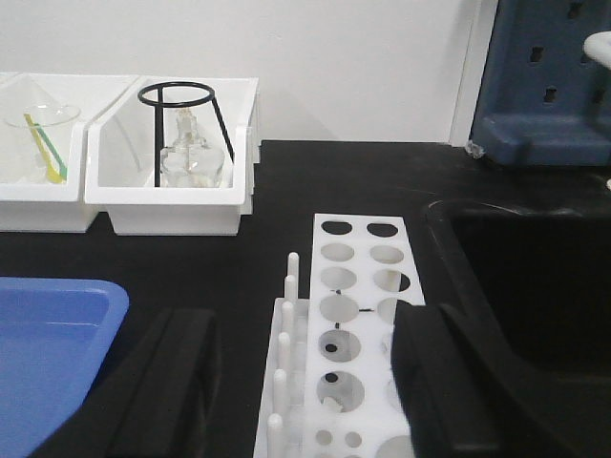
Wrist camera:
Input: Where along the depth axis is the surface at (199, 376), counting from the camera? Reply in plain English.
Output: 90 millimetres from the camera.
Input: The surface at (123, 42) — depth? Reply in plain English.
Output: It's about 667 millimetres away.
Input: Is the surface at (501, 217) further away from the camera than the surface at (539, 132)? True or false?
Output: false
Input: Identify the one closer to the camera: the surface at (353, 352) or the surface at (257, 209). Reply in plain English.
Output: Looks like the surface at (353, 352).
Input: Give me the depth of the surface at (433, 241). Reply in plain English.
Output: About 510 millimetres.
